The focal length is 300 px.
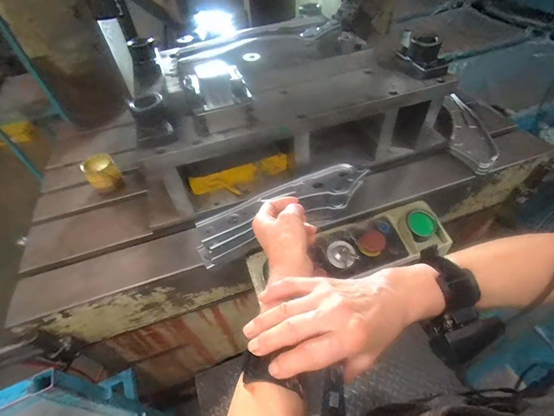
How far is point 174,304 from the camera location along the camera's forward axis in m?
0.79

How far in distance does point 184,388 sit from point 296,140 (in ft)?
4.30

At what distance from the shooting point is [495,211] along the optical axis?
121.2 centimetres

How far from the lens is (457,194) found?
0.91m

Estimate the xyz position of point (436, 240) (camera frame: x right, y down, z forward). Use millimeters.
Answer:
(395, 81, 745)

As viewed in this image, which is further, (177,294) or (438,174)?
(438,174)

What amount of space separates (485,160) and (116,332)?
3.589ft

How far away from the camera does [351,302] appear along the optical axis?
26.4 cm

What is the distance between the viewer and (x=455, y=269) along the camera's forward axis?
297mm

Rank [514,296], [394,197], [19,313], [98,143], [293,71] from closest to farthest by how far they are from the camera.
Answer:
[514,296], [19,313], [293,71], [394,197], [98,143]

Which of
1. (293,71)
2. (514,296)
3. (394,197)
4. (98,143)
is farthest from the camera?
(98,143)

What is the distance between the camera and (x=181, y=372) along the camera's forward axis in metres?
1.21

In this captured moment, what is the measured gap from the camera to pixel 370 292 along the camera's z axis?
287mm

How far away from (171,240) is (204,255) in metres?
0.09

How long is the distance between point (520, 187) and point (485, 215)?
0.934 feet

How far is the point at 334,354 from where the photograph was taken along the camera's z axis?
0.24 meters

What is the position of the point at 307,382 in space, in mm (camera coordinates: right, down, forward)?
(26, 146, 252)

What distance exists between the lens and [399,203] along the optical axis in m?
0.81

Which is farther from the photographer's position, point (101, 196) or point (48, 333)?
point (101, 196)

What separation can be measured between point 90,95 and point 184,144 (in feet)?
2.44

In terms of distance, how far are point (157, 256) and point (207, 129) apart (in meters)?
0.32

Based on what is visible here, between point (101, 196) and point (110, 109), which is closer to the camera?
point (101, 196)

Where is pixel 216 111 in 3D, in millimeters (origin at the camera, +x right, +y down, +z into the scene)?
(-126, -201, 626)
